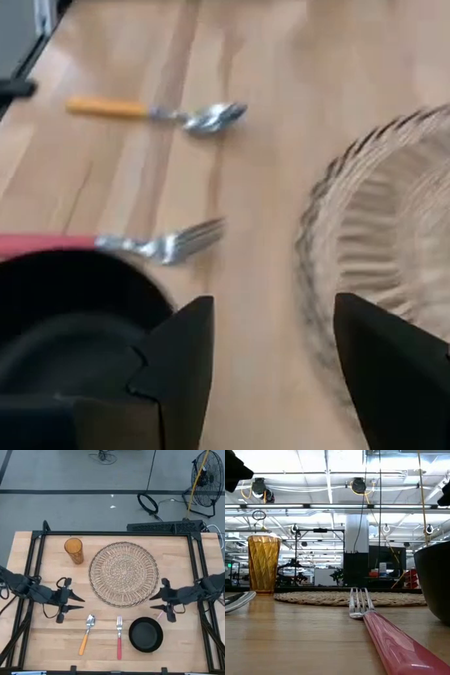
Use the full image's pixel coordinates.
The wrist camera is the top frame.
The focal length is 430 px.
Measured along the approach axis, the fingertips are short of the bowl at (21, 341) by 0.137 metres.
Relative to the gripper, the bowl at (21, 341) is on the left.
